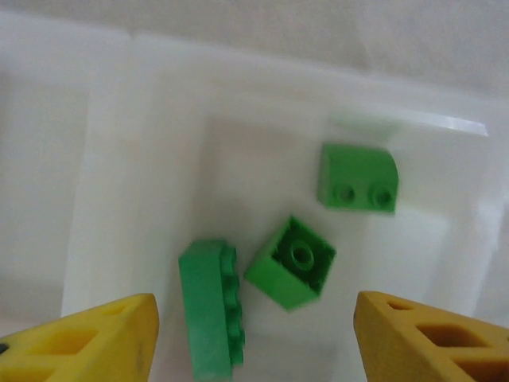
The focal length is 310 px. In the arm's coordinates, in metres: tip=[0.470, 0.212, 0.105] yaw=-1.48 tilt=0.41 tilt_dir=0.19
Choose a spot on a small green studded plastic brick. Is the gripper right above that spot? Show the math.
Small green studded plastic brick: pixel (209, 280)
Spot straight below the gripper: (260, 258)
Offset right in the image ≈ -0.024 m
Offset up in the image ≈ -0.009 m
Image right, in the arm's axes = (cos(yaw), sin(yaw)) = (cos(-1.48), sin(-1.48)) = (0.091, -0.996)
Image up, in the arm's axes = (-sin(yaw), cos(yaw)) = (0.996, 0.091)
Move = offset right * image right + offset up * image up = -0.024 * (0.091, -0.996) + (-0.009) * (0.996, 0.091) = (-0.011, 0.023) m
New position = tip + move = (0.470, 0.212) + (-0.011, 0.023) = (0.459, 0.235) m
Length of the move = sqrt((-0.011)^2 + 0.023^2) = 0.025 m
Lined up (within 0.02 m)? 0.025 >= 0.02, so no
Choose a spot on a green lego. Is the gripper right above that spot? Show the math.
Green lego: pixel (359, 179)
Spot straight below the gripper: (260, 258)
Offset right in the image ≈ 0.045 m
Offset up in the image ≈ 0.037 m
Image right, in the arm's axes = (cos(yaw), sin(yaw)) = (cos(-1.48), sin(-1.48)) = (0.091, -0.996)
Image up, in the arm's axes = (-sin(yaw), cos(yaw)) = (0.996, 0.091)
Move = offset right * image right + offset up * image up = 0.045 * (0.091, -0.996) + 0.037 * (0.996, 0.091) = (0.041, -0.041) m
New position = tip + move = (0.470, 0.212) + (0.041, -0.041) = (0.511, 0.171) m
Length of the move = sqrt(0.041^2 + (-0.041)^2) = 0.058 m
Lined up (within 0.02 m)? 0.058 >= 0.02, so no
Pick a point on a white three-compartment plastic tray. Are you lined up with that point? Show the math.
White three-compartment plastic tray: pixel (147, 143)
Spot straight below the gripper: (260, 258)
Offset right in the image ≈ -0.034 m
Offset up in the image ≈ 0.050 m
Image right, in the arm's axes = (cos(yaw), sin(yaw)) = (cos(-1.48), sin(-1.48)) = (0.091, -0.996)
Image up, in the arm's axes = (-sin(yaw), cos(yaw)) = (0.996, 0.091)
Move = offset right * image right + offset up * image up = -0.034 * (0.091, -0.996) + 0.050 * (0.996, 0.091) = (0.047, 0.038) m
New position = tip + move = (0.470, 0.212) + (0.047, 0.038) = (0.517, 0.250) m
Length of the move = sqrt(0.047^2 + 0.038^2) = 0.060 m
Lined up (within 0.02 m)? 0.060 >= 0.02, so no
